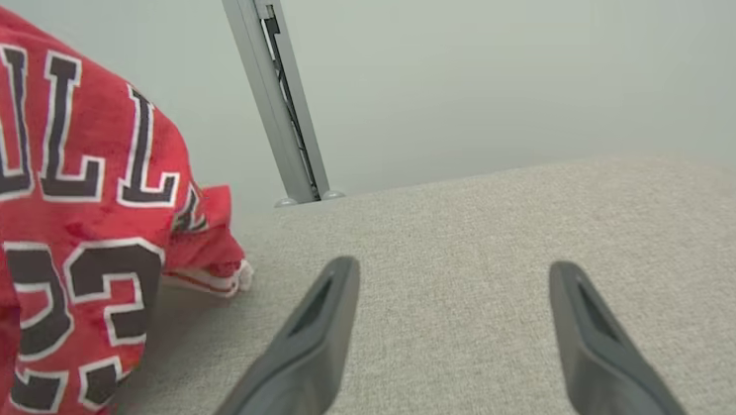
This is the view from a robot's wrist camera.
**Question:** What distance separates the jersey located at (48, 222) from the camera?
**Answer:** around 20.3 centimeters

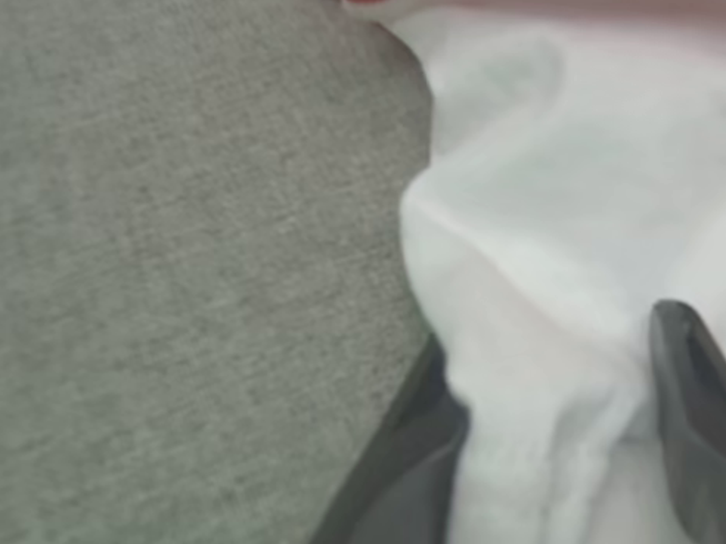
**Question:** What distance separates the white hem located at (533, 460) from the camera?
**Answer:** around 8.5 centimeters

